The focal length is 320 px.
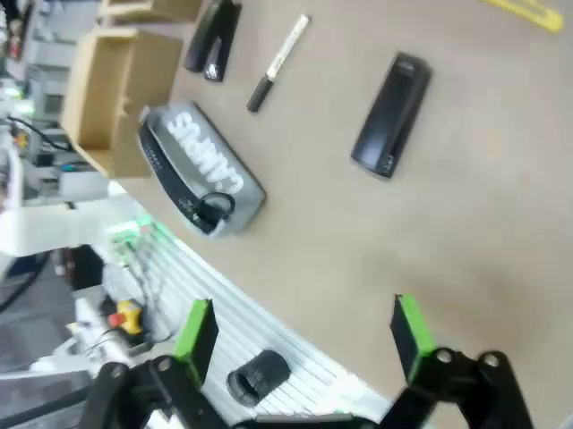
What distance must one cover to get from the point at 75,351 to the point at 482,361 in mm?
1196

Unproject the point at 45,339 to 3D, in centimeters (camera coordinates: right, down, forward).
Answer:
(-257.7, 127.1, 258.6)

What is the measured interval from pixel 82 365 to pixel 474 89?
1.023 meters

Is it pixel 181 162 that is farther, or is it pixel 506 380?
pixel 181 162

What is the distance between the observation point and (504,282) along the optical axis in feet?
0.857

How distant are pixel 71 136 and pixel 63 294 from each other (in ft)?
11.801

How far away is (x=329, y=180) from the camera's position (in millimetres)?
356

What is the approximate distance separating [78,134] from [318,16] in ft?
1.685

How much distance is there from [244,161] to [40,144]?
2.104 m

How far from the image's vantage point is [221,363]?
0.703 m

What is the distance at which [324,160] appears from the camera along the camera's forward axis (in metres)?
0.356

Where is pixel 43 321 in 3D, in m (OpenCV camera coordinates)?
(-2.703, 1.124, 2.733)

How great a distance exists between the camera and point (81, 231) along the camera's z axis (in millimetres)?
686

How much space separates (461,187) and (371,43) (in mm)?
181

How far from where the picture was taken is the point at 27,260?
6.896ft

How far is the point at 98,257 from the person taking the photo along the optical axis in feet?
6.711

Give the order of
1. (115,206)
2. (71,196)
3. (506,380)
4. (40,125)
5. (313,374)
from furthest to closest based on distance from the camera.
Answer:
1. (71,196)
2. (40,125)
3. (115,206)
4. (313,374)
5. (506,380)

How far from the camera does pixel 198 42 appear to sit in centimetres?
38.4

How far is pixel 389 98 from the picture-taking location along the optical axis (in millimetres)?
269

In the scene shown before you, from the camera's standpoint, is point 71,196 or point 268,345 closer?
point 268,345

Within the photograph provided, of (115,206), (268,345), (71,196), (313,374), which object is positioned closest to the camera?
(313,374)

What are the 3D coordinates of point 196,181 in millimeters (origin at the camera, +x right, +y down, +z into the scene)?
(-108, -46, 374)

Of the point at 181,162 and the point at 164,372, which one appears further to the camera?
the point at 181,162
